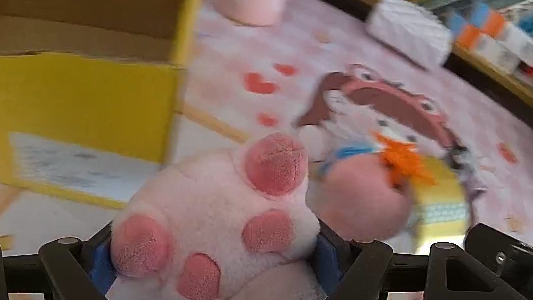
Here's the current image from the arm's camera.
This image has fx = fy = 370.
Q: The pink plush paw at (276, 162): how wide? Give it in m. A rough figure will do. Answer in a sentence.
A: The breadth of the pink plush paw at (276, 162) is about 0.02 meters.
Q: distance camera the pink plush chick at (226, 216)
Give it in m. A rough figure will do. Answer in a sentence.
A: The camera sees the pink plush chick at (226, 216) at a depth of 0.11 meters.
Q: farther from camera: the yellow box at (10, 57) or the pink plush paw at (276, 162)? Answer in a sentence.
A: Of the yellow box at (10, 57) and the pink plush paw at (276, 162), the one farther from the camera is the yellow box.
